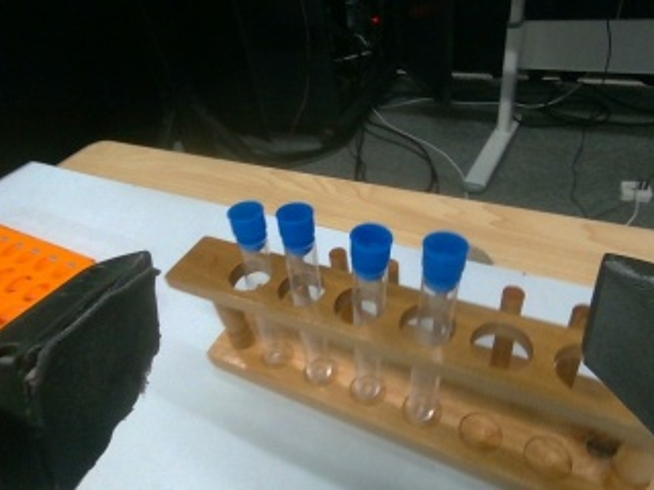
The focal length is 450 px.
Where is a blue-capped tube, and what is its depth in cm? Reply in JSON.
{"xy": [446, 246], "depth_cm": 15.8}
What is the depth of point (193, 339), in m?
0.308
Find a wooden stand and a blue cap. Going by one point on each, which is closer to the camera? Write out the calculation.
Wooden stand: at (534, 427), depth ≈ 21.3 cm
Blue cap: at (370, 239), depth ≈ 16.9 cm
Compare the depths: 16.9 < 21.3
Closer to the camera: blue cap
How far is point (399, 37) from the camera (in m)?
1.924
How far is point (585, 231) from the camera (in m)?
0.353
